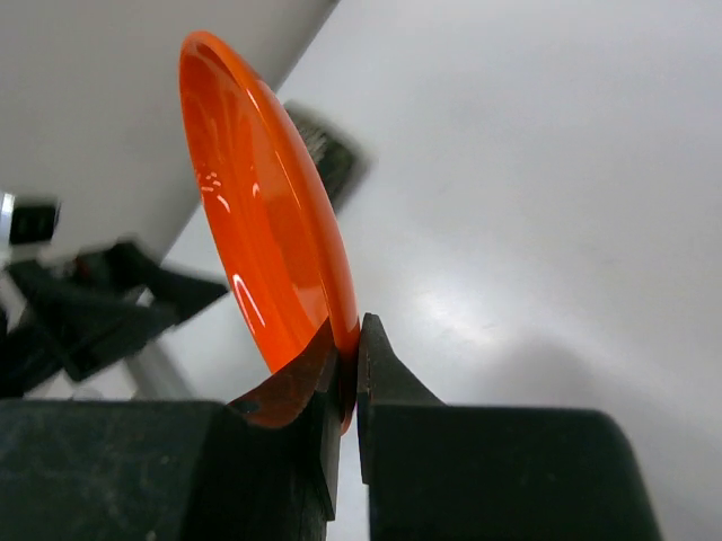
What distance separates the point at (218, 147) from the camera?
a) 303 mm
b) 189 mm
b) 189 mm
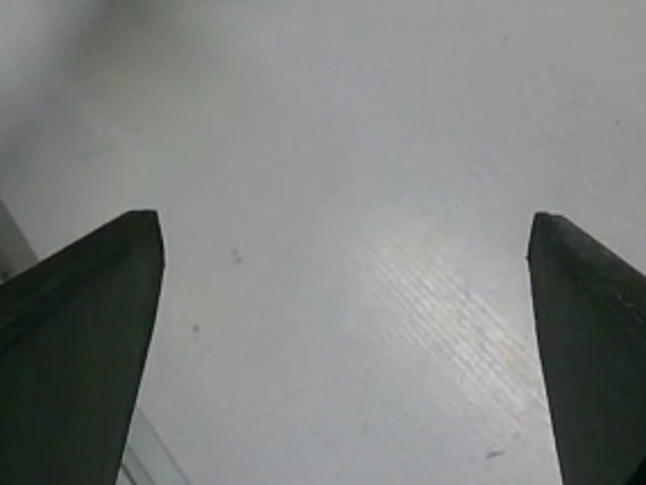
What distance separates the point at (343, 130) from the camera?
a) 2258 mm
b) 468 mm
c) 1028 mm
b) 468 mm
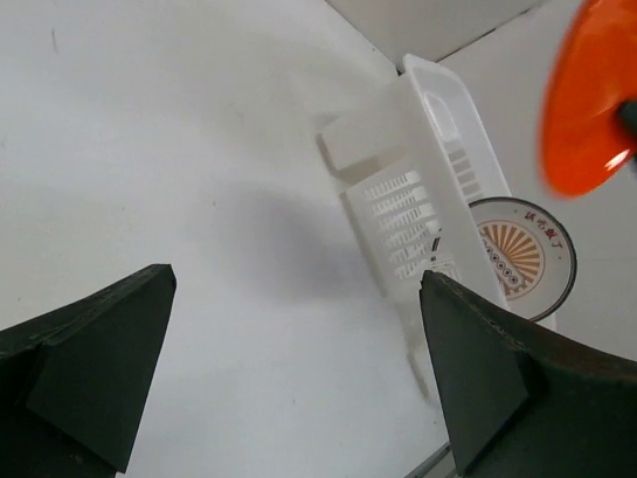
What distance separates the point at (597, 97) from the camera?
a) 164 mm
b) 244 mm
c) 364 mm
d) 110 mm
b) 244 mm
